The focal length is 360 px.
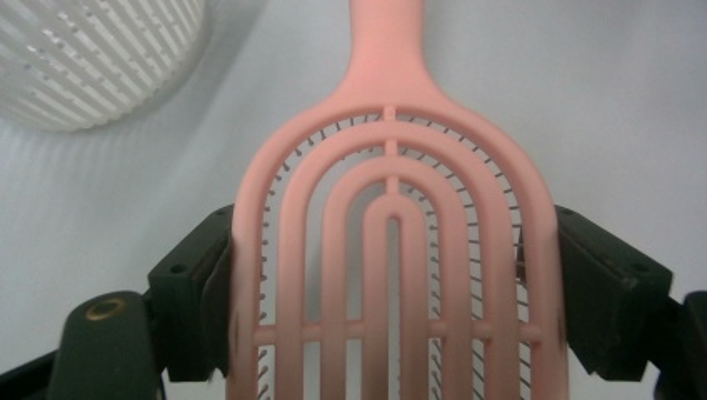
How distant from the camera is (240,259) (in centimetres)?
7.9

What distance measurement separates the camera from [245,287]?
0.078 m

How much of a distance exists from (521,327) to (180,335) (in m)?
0.069

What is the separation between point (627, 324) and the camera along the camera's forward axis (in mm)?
57

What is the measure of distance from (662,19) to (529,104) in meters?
0.111

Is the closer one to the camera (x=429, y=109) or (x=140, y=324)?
(x=140, y=324)

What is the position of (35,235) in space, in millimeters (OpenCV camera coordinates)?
(-146, 16, 164)

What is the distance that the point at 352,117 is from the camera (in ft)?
0.288

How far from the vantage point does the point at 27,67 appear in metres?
0.126

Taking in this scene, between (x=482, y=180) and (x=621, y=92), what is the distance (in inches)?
7.27

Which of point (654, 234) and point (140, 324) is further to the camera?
point (654, 234)

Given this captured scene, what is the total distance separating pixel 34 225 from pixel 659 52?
34.8cm

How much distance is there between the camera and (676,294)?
180 mm

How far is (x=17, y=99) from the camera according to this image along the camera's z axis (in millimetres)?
141

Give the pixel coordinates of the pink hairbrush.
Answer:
(392, 250)

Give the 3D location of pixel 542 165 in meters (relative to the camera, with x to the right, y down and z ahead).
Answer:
(0.100, -0.018, 0.191)

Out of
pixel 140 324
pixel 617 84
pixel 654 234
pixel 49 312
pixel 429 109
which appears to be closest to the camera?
pixel 140 324

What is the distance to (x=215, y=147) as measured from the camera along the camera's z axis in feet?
0.593
